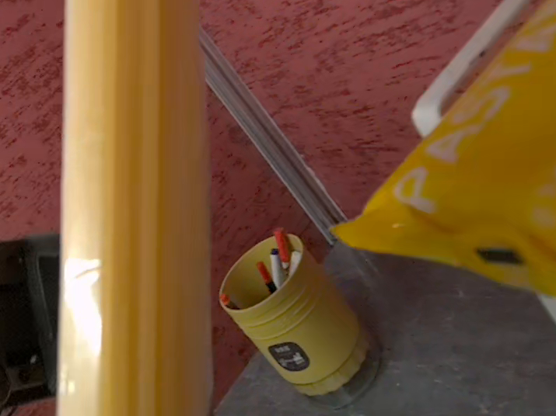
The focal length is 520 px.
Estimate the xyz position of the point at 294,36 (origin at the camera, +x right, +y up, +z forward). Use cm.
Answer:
(1.8, 21.6, 71.6)

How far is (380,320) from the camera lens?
28.50 inches

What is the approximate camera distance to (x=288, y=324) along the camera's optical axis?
598 millimetres

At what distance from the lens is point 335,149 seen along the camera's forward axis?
850 mm

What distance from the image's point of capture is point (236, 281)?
2.202 ft

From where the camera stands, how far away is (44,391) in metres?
0.231

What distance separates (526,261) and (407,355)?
1.776ft

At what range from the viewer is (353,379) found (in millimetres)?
655

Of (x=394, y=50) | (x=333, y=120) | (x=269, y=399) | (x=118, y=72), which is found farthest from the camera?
(x=333, y=120)

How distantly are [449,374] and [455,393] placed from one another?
2.3cm

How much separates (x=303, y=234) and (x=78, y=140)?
35.52 inches

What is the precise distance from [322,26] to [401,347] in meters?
0.362

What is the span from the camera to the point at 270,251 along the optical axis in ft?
2.227

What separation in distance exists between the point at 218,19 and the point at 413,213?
67.5cm

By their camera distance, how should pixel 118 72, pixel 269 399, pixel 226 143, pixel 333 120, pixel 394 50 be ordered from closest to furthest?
pixel 118 72 < pixel 394 50 < pixel 269 399 < pixel 333 120 < pixel 226 143

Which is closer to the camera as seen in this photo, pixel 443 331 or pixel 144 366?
pixel 144 366

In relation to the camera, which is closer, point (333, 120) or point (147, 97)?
point (147, 97)

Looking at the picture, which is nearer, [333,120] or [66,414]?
[66,414]

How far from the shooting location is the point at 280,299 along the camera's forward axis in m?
0.587

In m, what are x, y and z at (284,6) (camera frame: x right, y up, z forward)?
(0.007, 0.244, 0.685)

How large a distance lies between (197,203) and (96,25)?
0.073ft

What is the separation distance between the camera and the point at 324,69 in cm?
73.1

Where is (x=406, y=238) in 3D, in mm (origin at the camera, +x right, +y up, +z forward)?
(34, -7, 172)
